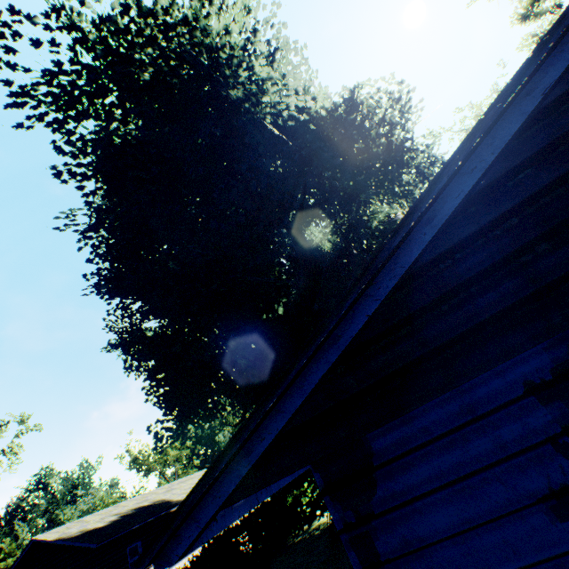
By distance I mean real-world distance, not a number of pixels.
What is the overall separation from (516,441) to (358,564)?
4.46ft

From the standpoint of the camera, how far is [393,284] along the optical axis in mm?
1891

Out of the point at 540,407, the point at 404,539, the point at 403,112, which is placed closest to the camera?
the point at 540,407

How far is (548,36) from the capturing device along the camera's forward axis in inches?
70.9

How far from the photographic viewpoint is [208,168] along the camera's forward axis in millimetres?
11320

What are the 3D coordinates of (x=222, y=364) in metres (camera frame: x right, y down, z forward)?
(-4.12, 5.36, 18.97)

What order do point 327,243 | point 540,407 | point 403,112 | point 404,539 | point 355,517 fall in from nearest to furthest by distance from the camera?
1. point 540,407
2. point 404,539
3. point 355,517
4. point 403,112
5. point 327,243

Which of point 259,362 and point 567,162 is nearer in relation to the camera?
point 567,162

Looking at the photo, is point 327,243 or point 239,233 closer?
point 239,233

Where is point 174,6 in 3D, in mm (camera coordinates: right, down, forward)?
(-2795, -7072, 7242)

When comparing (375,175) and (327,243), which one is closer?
(375,175)

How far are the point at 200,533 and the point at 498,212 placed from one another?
10.7 feet

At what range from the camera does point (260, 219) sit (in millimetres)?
12391

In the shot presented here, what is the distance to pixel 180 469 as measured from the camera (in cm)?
6688

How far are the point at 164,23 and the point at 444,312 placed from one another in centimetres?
976

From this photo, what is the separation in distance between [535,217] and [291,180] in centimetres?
1124

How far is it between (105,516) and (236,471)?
1119 inches

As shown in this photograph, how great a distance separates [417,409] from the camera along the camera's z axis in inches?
81.7

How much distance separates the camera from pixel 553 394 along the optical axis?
178 centimetres

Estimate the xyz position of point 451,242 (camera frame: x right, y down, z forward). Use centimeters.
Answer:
(134, -34, 229)

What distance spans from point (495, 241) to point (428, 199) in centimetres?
75

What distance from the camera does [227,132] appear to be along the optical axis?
11.7 m

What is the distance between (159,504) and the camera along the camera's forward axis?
878 inches
